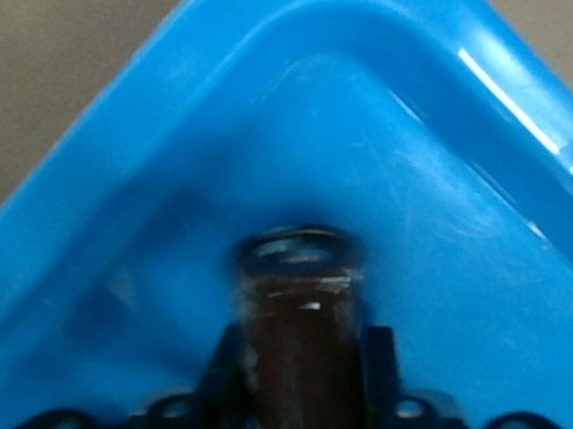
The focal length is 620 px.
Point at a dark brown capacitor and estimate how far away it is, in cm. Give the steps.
Position in the image: (301, 271)
Endpoints: (247, 376), (359, 371)
Apparent size = √((359 − 247)² + (376 − 371)²) = 112 px
Physical size ≈ 2.5 cm
Distance = focal length × physical size / apparent size = 620 × 2.5 / 112 = 13.8 cm
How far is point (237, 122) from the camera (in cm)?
14.1
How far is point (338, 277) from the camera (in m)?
0.13
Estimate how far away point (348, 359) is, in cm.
13.6
